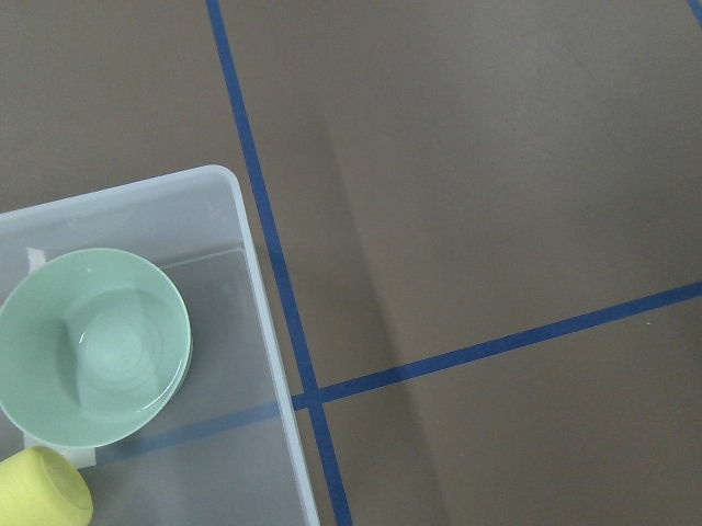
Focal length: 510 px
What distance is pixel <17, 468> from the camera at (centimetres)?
Approx. 28.4 centimeters
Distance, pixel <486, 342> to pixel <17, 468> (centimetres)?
Approx. 29.7 centimeters
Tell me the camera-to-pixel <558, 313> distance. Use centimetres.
Approx. 36.3 centimeters
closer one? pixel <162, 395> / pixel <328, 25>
Pixel <162, 395>
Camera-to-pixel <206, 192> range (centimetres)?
Approx. 29.1 centimeters
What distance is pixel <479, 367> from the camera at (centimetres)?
Approx. 35.2 centimeters
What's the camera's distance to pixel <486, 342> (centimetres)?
Approx. 35.7 centimeters
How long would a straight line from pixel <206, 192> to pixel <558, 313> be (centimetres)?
Approx. 25.2 centimeters
